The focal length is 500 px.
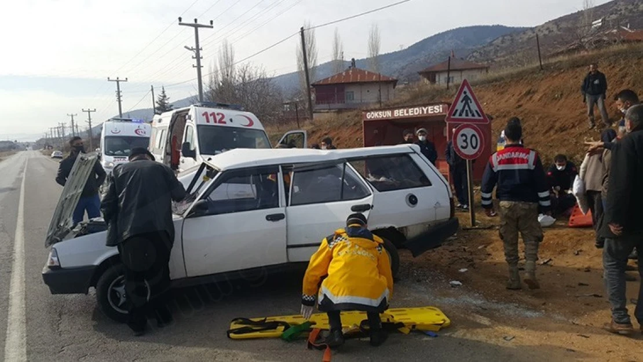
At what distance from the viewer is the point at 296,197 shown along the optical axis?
5.79 meters

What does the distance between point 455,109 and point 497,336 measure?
14.5ft

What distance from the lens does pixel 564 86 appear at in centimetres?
1744

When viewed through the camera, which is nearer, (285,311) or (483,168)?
(285,311)

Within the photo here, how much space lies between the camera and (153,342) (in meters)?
4.78

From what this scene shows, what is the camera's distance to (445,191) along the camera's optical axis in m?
6.31

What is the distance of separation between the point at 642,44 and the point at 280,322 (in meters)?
17.7

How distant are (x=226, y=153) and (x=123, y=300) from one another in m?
2.21

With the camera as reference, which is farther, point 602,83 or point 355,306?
point 602,83

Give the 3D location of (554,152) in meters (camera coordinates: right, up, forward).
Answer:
(6.35, 0.79, 13.69)

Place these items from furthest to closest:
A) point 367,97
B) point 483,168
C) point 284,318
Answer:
point 367,97 → point 483,168 → point 284,318

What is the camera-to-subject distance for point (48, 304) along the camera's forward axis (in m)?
5.86

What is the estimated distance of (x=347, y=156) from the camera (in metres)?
6.05

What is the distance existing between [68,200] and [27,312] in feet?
5.01

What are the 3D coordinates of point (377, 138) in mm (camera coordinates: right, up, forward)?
(1596, 1195, 14211)

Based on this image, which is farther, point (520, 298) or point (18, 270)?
point (18, 270)

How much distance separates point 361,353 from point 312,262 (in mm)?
883

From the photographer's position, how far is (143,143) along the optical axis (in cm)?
1852

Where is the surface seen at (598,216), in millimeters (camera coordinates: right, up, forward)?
(3369, -430, 6113)

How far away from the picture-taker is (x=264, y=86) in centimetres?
4303

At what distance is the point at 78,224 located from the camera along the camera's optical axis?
18.8 feet

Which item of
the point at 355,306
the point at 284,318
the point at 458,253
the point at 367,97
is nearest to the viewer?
the point at 355,306

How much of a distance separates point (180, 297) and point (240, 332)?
1.49 metres
